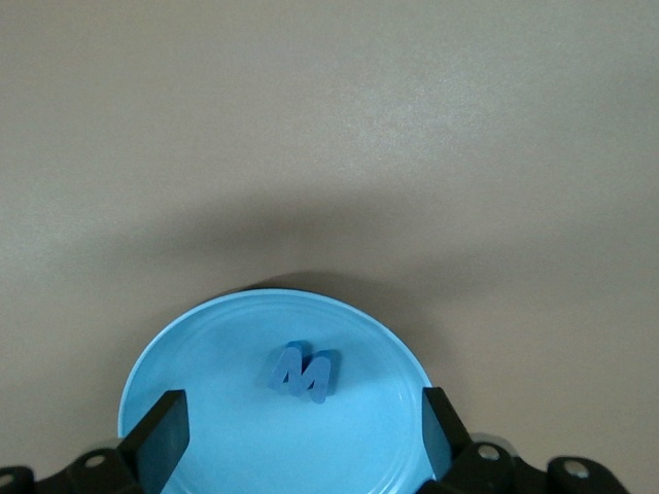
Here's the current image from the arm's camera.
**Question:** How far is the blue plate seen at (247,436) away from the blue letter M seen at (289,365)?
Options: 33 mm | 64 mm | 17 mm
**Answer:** 64 mm

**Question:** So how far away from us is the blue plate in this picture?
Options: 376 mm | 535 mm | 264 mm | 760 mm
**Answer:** 264 mm

